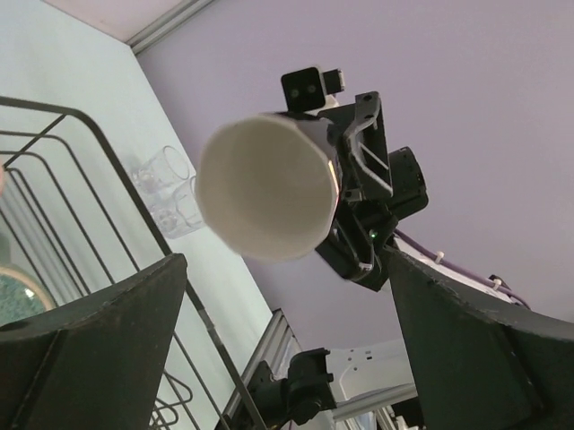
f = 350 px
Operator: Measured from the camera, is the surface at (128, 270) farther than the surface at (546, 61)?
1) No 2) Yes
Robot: 1) No
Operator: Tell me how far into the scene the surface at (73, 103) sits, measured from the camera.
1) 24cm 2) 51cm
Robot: 2) 51cm
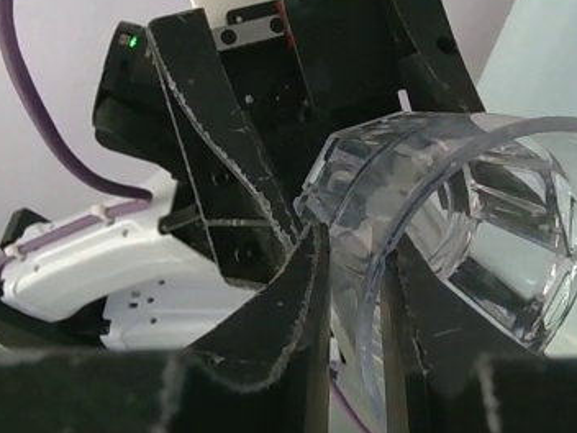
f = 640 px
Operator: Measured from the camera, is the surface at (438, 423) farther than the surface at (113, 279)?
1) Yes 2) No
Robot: 2) No
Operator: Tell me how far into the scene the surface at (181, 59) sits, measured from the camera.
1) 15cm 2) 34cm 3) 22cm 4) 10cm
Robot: 3) 22cm
